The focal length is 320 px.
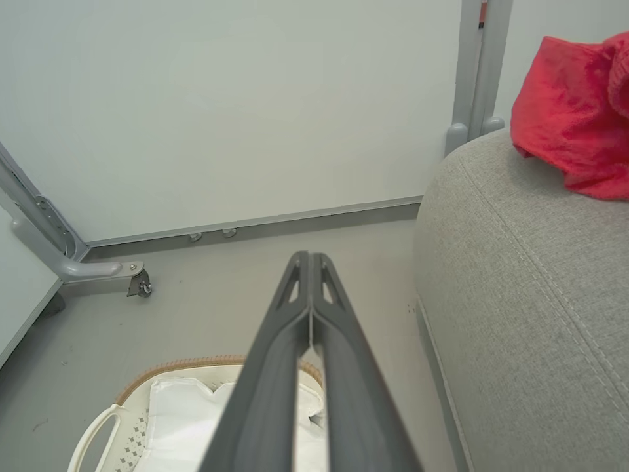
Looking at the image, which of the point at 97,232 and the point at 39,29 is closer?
the point at 39,29

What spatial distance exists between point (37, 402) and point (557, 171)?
95.2 centimetres

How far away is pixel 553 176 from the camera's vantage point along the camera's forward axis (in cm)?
29.1

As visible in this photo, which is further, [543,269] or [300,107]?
[300,107]

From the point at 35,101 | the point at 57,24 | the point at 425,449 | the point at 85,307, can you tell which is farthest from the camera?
the point at 85,307

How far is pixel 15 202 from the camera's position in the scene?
0.723 metres

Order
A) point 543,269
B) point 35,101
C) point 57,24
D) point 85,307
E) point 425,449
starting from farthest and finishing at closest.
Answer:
point 85,307, point 35,101, point 57,24, point 425,449, point 543,269

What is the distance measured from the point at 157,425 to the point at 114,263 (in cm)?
48.9

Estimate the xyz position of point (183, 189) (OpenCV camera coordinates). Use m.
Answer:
(-0.320, -0.115, 0.772)

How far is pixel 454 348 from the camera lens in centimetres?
33.3

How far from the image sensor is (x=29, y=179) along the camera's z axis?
2.495ft

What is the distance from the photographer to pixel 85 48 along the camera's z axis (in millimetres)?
586

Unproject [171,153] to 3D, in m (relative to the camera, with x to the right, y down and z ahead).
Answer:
(-0.322, -0.187, 0.715)

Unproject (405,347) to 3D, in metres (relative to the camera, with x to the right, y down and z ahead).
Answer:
(0.167, 0.202, 0.575)

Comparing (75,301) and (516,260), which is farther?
(75,301)

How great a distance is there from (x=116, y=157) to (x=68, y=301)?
0.443 m

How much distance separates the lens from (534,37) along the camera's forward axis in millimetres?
573

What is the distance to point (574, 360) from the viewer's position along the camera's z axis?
195 mm

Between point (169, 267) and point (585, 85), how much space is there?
0.897 meters

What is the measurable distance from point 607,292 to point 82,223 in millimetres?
1047

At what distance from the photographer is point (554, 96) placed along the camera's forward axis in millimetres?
265

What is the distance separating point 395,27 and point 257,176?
38.8cm

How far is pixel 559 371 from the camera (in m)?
0.200
